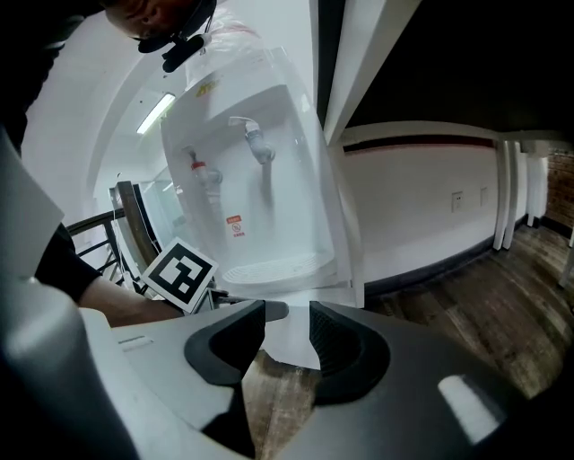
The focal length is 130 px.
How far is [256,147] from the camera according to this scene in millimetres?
164

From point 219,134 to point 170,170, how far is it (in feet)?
0.412

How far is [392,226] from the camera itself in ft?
1.495

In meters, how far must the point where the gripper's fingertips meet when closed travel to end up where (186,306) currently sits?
0.095

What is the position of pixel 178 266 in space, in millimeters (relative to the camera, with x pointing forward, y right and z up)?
(118, -118, -37)

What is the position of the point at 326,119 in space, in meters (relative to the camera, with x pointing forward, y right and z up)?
(0.250, 0.086, 0.255)

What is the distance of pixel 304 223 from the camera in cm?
24.0

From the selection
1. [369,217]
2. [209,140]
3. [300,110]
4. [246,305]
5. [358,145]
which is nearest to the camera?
[246,305]

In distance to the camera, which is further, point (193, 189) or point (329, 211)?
point (193, 189)

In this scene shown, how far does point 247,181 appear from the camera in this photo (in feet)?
0.755

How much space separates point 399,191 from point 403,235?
0.180 meters

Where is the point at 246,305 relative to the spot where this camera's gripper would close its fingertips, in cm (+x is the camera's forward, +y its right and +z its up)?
(-1.7, -2.4, -0.1)

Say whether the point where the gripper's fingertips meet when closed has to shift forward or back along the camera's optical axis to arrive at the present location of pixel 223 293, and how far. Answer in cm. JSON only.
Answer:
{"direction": "forward", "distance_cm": 3.6}

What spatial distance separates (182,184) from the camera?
0.733 ft

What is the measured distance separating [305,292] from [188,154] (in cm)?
32.5

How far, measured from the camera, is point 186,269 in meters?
0.123

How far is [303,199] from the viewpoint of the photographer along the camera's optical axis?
0.743 feet

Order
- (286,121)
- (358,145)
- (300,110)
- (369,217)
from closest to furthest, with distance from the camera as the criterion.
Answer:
1. (300,110)
2. (286,121)
3. (358,145)
4. (369,217)

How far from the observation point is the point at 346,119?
186 millimetres

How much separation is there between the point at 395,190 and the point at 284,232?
0.456m

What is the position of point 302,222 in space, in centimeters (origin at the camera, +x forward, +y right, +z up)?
(24.0, 2.5, 1.6)

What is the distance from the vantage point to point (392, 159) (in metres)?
0.380

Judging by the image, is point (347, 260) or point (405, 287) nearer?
point (347, 260)

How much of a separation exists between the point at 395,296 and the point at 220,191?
772mm

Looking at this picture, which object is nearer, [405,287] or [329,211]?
[329,211]

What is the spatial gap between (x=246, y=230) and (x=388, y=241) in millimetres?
534

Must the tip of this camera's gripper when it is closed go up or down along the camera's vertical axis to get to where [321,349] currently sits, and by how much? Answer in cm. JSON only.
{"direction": "down", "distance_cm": 3.9}
